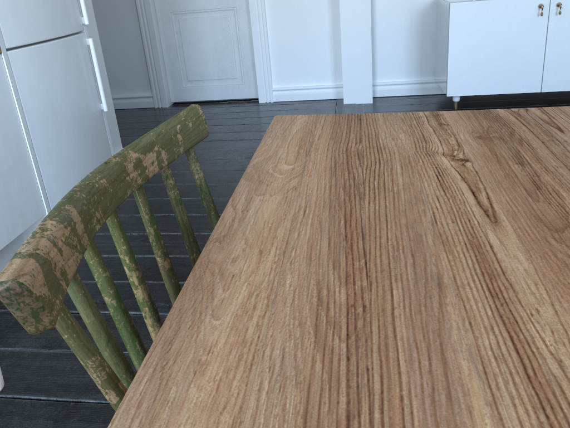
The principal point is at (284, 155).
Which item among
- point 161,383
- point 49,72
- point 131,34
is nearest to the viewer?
point 161,383

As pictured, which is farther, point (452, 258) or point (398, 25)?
point (398, 25)

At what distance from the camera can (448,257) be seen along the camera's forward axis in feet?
1.67

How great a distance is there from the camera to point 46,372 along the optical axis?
4.56 feet

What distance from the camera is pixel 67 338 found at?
39 cm

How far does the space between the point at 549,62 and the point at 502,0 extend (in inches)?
20.2

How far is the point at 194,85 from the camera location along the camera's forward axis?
4.20 meters

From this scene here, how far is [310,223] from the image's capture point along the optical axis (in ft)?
1.95

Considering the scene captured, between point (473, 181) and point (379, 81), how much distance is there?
3.35 metres

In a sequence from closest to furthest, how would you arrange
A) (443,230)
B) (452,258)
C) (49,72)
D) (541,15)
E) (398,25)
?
(452,258) < (443,230) < (49,72) < (541,15) < (398,25)

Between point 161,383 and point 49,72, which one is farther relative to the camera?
point 49,72

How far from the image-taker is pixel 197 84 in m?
4.19

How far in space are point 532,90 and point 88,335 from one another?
300 cm

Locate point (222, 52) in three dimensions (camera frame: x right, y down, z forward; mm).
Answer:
(-519, -855, 4059)

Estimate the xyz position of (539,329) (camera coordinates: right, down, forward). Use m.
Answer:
(0.21, 0.14, 0.40)

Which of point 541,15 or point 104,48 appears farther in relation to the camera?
point 104,48

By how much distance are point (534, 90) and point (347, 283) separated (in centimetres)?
324

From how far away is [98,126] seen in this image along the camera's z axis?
245 cm

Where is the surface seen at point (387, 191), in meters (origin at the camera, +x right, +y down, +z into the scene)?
(0.14, 0.05, 0.67)

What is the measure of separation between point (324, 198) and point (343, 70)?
3174mm

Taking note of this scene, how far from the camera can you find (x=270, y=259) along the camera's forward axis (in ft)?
1.73

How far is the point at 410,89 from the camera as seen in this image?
153 inches

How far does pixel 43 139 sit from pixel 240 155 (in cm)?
117
